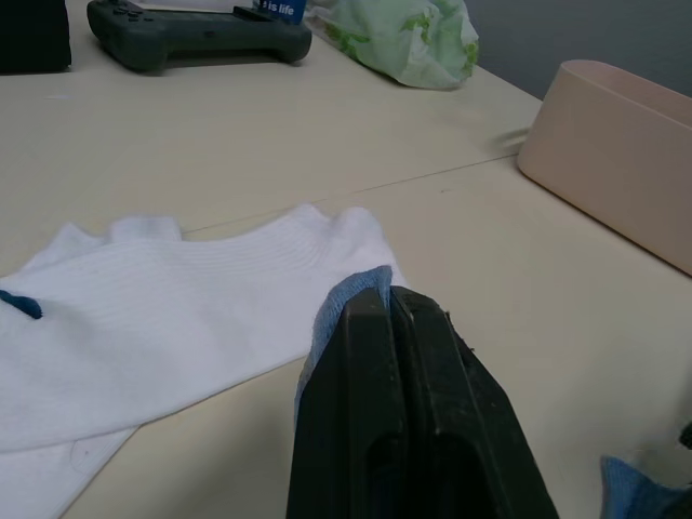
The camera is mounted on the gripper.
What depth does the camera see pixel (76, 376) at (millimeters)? 156 mm
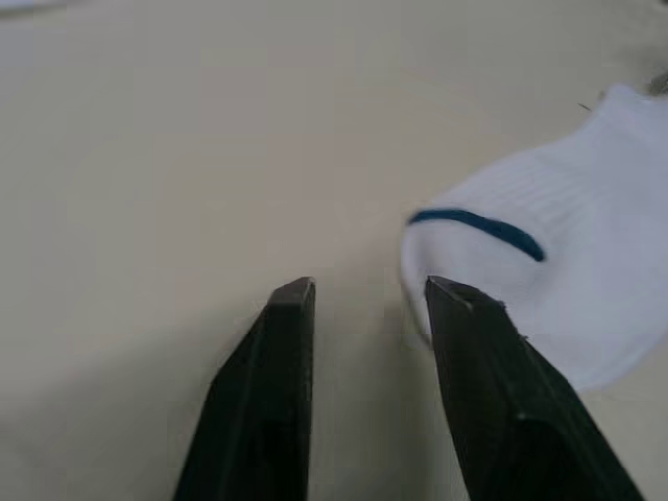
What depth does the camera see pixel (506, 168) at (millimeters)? 152 mm
